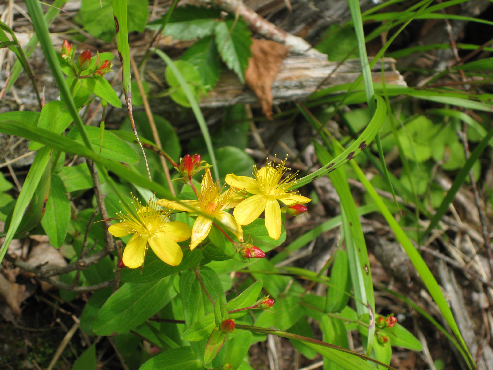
Prompt: What is the distance between the camera and point (217, 19)?
Response: Approximately 0.215 m

Prompt: Give me the depth of the grass blade seen at (194, 109).
Response: Approximately 0.173 m

Prompt: How far from the camera would you say the green leaf seen at (132, 306) is?
Response: Approximately 0.134 m

Prompt: checking depth order, point (453, 139) or the brown dried leaf seen at (265, 70) nearer the camera?
Response: The brown dried leaf seen at (265, 70)

Prompt: Range to point (395, 259)?
Response: Approximately 0.224 m

Prompt: Does the gap between the lens and point (346, 54) exceed 0.42 m? Reply YES or NO.
Response: NO

Prompt: Between the brown dried leaf seen at (265, 70) and the grass blade seen at (194, 109), what's the distance?
Response: Approximately 0.067 m

